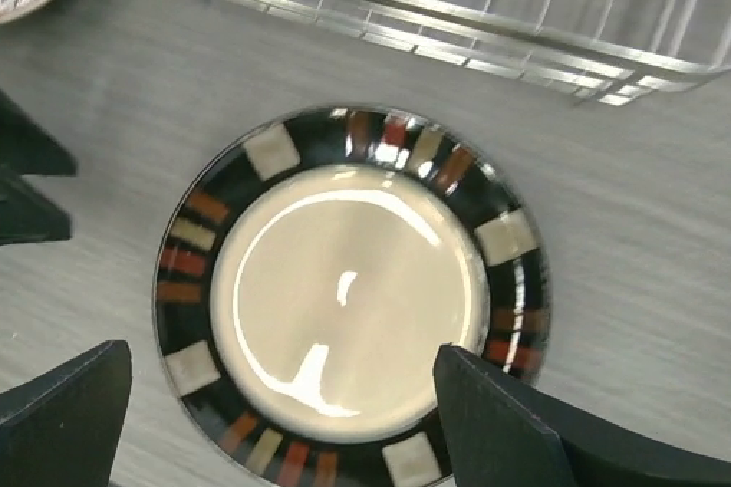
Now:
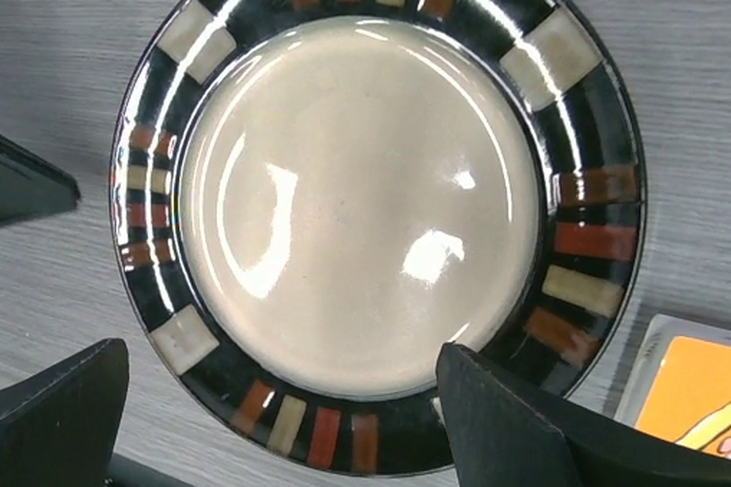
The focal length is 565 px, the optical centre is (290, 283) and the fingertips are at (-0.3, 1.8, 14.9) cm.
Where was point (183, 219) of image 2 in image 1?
[215, 273]
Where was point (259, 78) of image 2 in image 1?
[306, 189]
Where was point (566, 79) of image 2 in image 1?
[517, 251]
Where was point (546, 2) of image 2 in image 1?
[513, 202]
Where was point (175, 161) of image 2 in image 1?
[224, 228]
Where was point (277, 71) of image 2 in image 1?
[319, 189]
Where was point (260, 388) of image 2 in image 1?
[246, 419]
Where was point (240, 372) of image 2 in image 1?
[233, 403]
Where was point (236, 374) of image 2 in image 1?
[229, 403]
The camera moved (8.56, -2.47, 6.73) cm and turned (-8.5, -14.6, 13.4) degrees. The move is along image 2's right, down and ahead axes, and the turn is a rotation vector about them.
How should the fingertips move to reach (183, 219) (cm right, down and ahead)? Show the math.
Match in image 1: (215, 273)
Lens distortion: small
Without the rotation = (215, 273) rotated by (8.5, 14.6, -13.4) degrees = (348, 190)
Disparity in x = 348 − 183 = 165 px
Pixels from centre = 348 − 290 = 58 px
Depth = (focal length × move right − pixels from centre × move ahead) / disparity = (565 × 8.56 − 58 × 6.73) / 165 = (4836.4 − 390.34) / 165 = 4446.06 / 165 = 26.9 cm
Right of the camera = (x − centre x) × depth / focal length = (183 − 290) × 26.9 / 565 = -5.1 cm
Down from the camera = (y − centre y) × depth / focal length = (219 − 283) × 26.9 / 565 = -3.0 cm
From the fingertips = (right, down, depth) − fingertips = (-5.1, -3.0, 26.9) − (-0.3, 1.8, 14.9) = (-4.8, -4.8, 12.0) cm
Between the fingers? no
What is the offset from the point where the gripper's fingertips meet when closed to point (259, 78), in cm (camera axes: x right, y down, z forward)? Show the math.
Match in image 1: (306, 189)
Lens distortion: small
Without the rotation = (306, 189) rotated by (8.5, 14.6, -13.4) degrees = (422, 76)
Disparity in x = 422 − 259 = 163 px
Pixels from centre = 422 − 290 = 132 px
Depth = (focal length × move right − pixels from centre × move ahead) / disparity = (565 × 8.56 − 132 × 6.73) / 163 = (4836.4 − 888.36) / 163 = 3948.04 / 163 = 24.2 cm
Right of the camera = (x − centre x) × depth / focal length = (259 − 290) × 24.2 / 565 = -1.3 cm
Down from the camera = (y − centre y) × depth / focal length = (78 − 283) × 24.2 / 565 = -8.8 cm
From the fingertips = (right, down, depth) − fingertips = (-1.3, -8.8, 24.2) − (-0.3, 1.8, 14.9) = (-1.0, -10.6, 9.3) cm
Between the fingers? no
